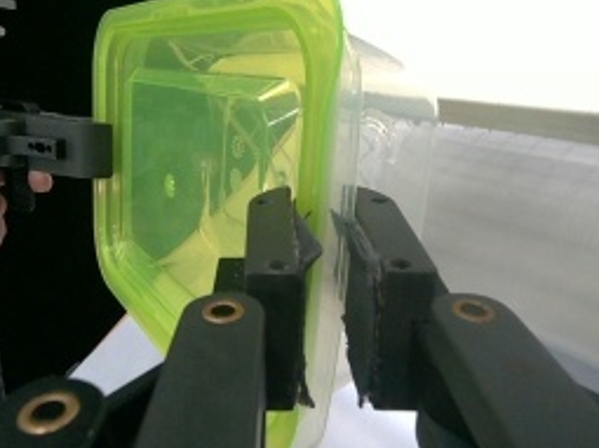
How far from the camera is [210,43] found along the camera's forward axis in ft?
0.57

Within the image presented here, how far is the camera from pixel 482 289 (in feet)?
1.19

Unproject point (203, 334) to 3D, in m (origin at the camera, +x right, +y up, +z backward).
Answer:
(-0.012, -0.014, -0.064)

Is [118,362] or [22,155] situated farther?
[118,362]

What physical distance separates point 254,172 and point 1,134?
11.8cm

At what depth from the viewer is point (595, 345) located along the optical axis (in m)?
0.30

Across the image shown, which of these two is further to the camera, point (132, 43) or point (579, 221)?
point (579, 221)

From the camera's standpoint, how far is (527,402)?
5.3 cm

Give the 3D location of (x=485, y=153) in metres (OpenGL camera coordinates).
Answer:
(0.155, 0.060, -0.434)

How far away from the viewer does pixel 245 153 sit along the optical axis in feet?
0.57

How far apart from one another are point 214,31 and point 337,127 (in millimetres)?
85

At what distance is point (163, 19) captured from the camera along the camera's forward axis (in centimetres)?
17.5

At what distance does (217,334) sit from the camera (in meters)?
0.06

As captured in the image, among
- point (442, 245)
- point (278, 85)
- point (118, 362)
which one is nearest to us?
point (278, 85)

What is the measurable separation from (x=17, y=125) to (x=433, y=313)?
210 millimetres

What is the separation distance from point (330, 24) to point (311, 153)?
0.94 inches

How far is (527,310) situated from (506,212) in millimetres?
83

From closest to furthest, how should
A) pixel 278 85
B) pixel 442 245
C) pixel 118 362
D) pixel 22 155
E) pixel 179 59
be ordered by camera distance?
pixel 278 85, pixel 179 59, pixel 22 155, pixel 442 245, pixel 118 362

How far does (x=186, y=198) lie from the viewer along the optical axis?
0.647 feet

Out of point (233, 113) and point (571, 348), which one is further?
point (571, 348)

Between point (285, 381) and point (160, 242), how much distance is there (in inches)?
5.74

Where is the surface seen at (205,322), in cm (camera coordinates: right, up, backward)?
(-1.2, -1.3, -6.6)

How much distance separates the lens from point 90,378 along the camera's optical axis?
1.766 feet
